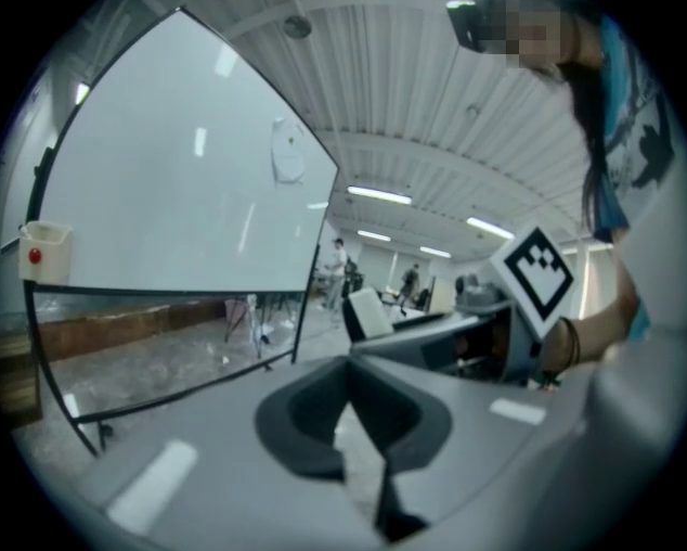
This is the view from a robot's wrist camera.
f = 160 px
[INFO] the spot at pixel (388, 268) observed depth (m): 4.7
[INFO] the spot at pixel (329, 334) range from camera (m): 2.4
[INFO] camera-to-spot at pixel (319, 219) distance (m): 1.0
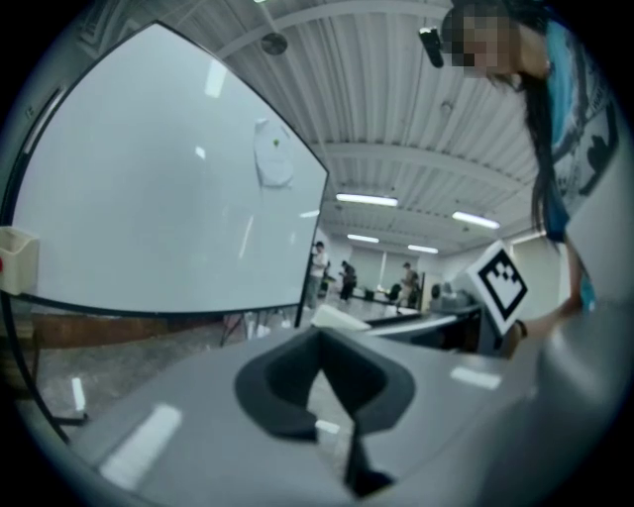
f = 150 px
[INFO] the spot at pixel (387, 293) observed depth (m): 5.4
[INFO] the spot at pixel (307, 118) range from camera (m): 1.6
[INFO] camera-to-spot at pixel (366, 120) distance (m): 1.5
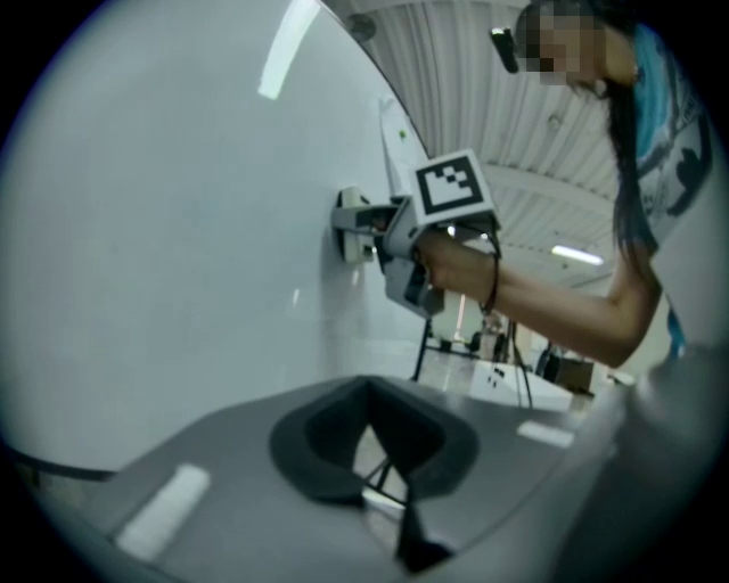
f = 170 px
[INFO] the spot at pixel (273, 248) observed depth (m): 0.2
[INFO] the spot at pixel (283, 374) range from camera (m): 0.2
[INFO] camera-to-spot at pixel (482, 385) distance (m): 2.0
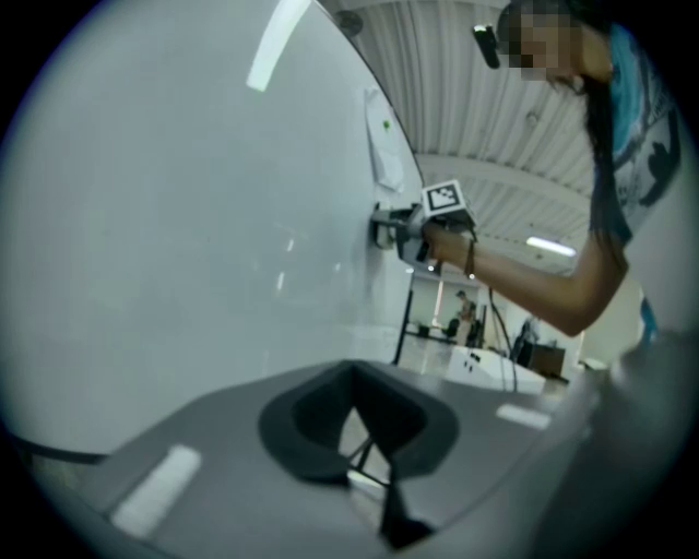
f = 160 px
[INFO] the spot at pixel (258, 311) observed depth (m): 0.2
[INFO] the spot at pixel (414, 357) range from camera (m): 3.7
